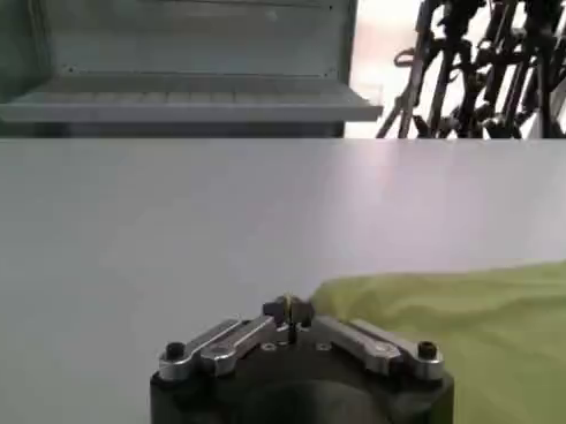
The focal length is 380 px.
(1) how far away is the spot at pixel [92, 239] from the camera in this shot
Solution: Around 10.8 in.
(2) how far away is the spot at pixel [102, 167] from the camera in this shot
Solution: Around 15.4 in.
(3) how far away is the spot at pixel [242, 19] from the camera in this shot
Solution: Around 44.5 in.
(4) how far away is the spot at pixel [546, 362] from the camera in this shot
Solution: Around 7.9 in.
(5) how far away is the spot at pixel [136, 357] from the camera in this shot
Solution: Around 7.3 in.
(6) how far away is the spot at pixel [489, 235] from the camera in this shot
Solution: Around 12.3 in.
